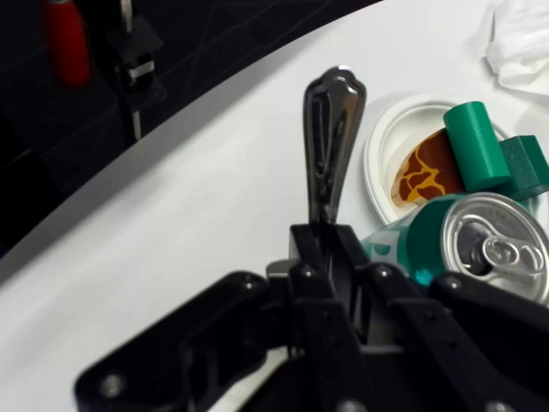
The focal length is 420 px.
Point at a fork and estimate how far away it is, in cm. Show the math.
Location: (331, 137)
Edge pixels: (330, 223), (336, 66)
Apparent span = √((336 − 330)² + (223 − 66)²) = 157 px
Real span ≈ 5.9 cm
Distance = focal length × real span / apparent span = 420 × 5.9 / 157 = 15.8 cm
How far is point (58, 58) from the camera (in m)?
0.30
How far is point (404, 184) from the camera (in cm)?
31.4
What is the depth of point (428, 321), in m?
0.10
